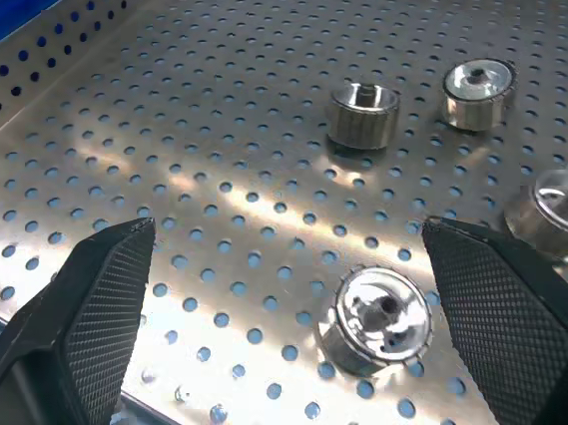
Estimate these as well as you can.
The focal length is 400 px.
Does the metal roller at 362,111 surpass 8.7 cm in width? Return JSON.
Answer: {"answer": false}
